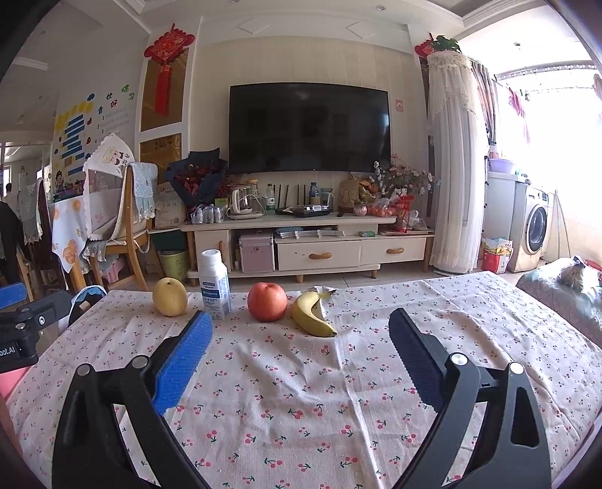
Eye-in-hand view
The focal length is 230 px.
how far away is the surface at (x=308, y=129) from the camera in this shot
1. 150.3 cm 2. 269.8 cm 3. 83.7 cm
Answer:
1. 150.3 cm
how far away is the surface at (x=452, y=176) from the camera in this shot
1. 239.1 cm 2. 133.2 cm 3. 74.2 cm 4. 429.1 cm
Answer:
2. 133.2 cm
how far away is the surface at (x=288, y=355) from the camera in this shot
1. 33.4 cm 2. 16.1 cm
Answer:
1. 33.4 cm
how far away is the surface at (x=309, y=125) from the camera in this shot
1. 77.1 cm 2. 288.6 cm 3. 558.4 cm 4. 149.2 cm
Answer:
4. 149.2 cm
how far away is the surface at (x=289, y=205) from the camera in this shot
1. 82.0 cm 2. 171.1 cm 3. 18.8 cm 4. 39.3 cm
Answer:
2. 171.1 cm
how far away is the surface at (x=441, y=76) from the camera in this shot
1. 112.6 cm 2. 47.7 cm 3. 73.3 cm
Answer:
1. 112.6 cm
